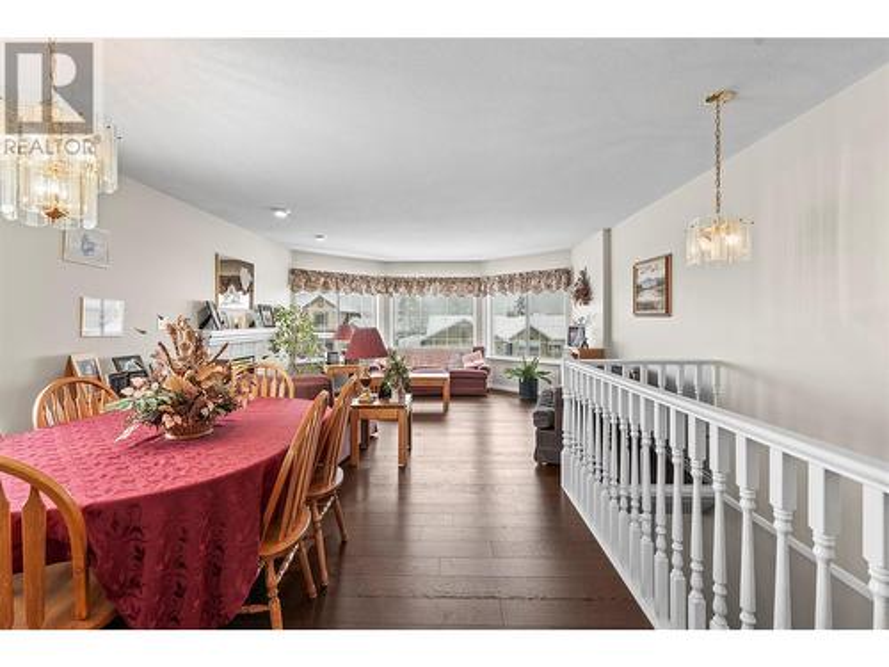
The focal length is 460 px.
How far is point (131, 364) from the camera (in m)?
3.863
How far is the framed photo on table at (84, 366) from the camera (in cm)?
343.0
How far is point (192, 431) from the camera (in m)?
2.007
